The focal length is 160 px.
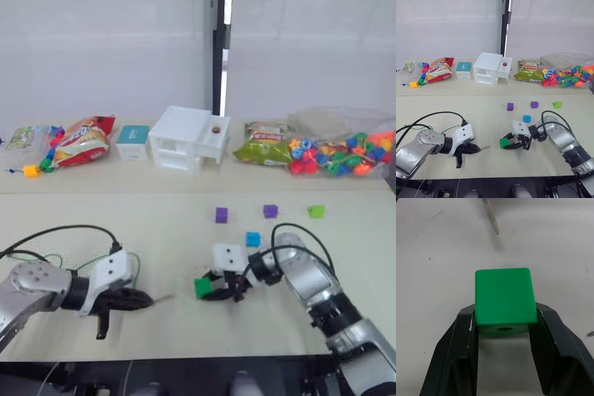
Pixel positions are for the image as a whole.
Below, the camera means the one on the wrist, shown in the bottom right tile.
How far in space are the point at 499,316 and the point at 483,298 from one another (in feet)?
0.038

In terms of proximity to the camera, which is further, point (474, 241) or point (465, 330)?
point (474, 241)

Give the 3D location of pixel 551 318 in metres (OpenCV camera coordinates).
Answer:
(0.025, 0.010, 0.071)

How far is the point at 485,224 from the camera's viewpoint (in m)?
0.138

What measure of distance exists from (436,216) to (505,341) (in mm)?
128

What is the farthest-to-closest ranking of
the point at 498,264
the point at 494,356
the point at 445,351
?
the point at 498,264 → the point at 494,356 → the point at 445,351

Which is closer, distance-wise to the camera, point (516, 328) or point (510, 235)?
point (516, 328)

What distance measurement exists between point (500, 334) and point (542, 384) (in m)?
0.034

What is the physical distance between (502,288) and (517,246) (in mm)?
64

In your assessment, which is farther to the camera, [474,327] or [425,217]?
[425,217]

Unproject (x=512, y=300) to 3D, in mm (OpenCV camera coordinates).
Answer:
(8, 2, 75)

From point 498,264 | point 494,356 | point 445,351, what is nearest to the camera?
point 445,351

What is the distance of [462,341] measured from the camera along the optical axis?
0.205ft

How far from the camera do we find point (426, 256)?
124 millimetres

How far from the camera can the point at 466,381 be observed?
62 millimetres

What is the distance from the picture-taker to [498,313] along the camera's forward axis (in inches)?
2.86

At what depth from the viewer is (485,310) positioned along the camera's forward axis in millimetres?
74

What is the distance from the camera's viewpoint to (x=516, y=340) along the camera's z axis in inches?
3.71

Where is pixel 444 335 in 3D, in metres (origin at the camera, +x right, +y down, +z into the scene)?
(-0.022, 0.016, 0.067)

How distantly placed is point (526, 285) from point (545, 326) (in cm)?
2.1

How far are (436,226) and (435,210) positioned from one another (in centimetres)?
2.2

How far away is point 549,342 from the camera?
6.3 cm

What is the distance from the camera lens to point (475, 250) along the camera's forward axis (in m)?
0.127
